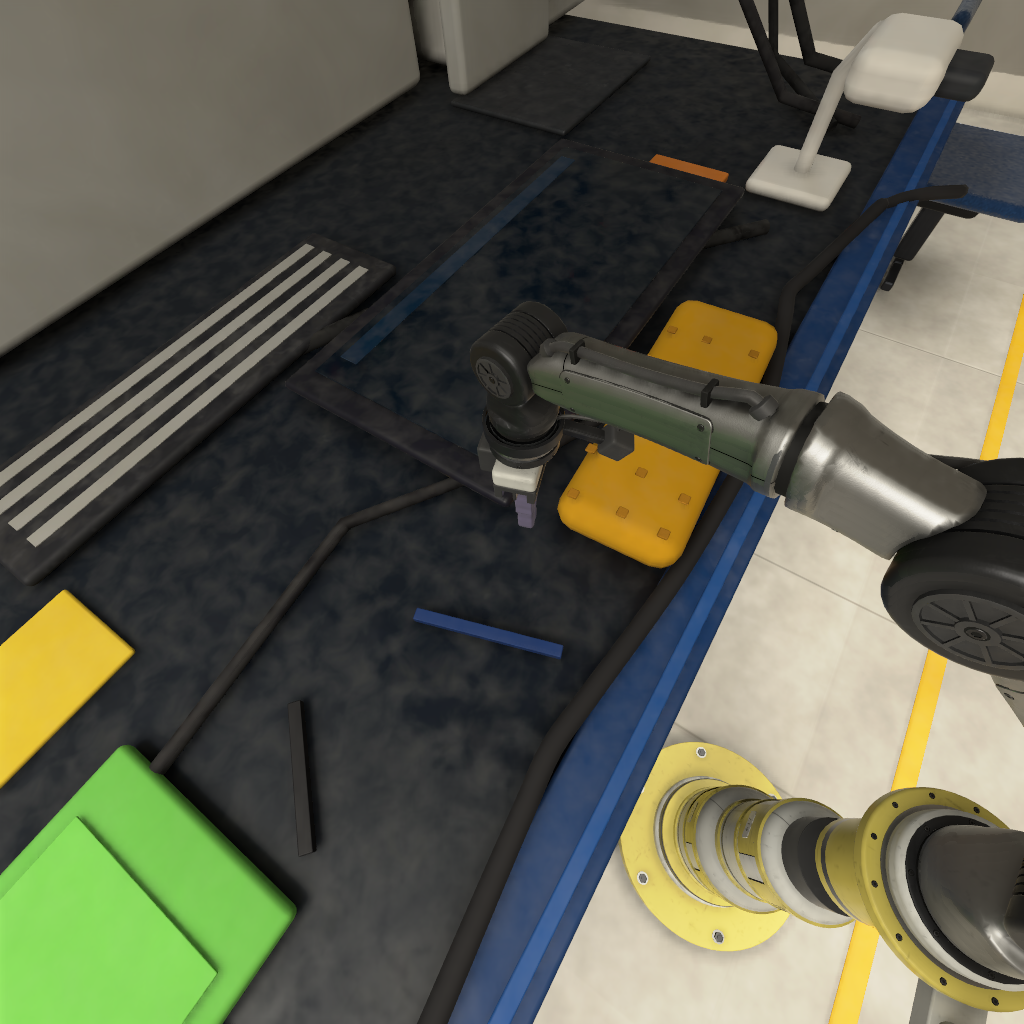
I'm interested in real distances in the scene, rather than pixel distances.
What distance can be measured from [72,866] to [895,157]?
2.09 metres

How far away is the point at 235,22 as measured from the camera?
3.606 feet

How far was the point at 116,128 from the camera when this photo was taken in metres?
1.01

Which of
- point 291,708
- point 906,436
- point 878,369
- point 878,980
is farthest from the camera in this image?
point 878,369

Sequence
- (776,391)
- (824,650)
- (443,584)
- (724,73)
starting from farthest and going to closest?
(724,73) > (824,650) > (443,584) > (776,391)

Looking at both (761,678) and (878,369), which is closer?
(761,678)

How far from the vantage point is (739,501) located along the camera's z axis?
0.81 m

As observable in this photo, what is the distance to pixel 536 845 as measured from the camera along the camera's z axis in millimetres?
594

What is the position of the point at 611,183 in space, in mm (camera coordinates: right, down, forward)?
(235, -776, 1201)

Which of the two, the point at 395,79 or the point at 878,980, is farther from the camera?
the point at 395,79

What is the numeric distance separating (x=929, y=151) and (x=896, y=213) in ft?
1.02

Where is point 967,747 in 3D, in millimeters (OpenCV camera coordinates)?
(1187, 614, 1324)

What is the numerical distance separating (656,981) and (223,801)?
1.07 meters

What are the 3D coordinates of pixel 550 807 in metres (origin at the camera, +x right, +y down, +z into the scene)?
(0.046, 0.356, 0.613)

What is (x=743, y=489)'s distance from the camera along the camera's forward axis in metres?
0.82

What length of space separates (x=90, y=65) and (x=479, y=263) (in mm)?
786

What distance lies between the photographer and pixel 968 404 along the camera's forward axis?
1876mm

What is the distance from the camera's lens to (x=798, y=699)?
1.40 m

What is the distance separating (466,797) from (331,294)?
3.247 ft

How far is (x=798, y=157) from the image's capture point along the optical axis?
1.21 meters

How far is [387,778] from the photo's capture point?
0.65 m

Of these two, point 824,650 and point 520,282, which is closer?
point 520,282

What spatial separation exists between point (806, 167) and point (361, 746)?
60.75 inches
